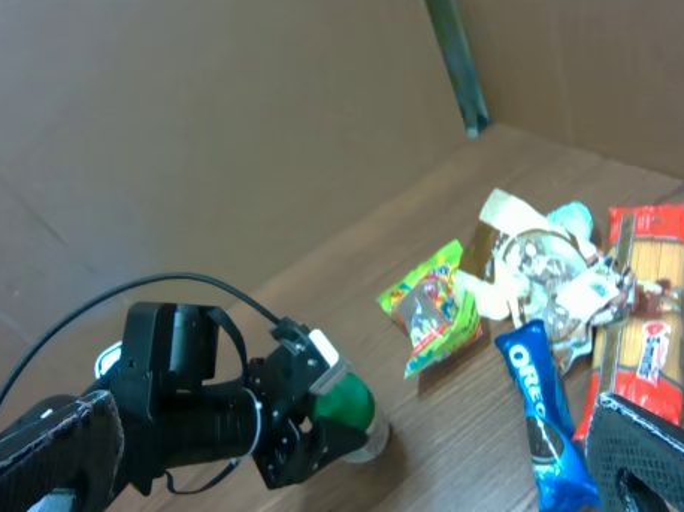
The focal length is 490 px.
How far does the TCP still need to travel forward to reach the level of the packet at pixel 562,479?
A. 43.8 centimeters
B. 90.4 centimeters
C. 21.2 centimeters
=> C
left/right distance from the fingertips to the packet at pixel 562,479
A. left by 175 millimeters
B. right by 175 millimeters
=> B
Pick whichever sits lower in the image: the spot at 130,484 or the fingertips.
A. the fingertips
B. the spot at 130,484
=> B
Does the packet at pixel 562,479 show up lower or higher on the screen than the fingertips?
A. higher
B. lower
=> B
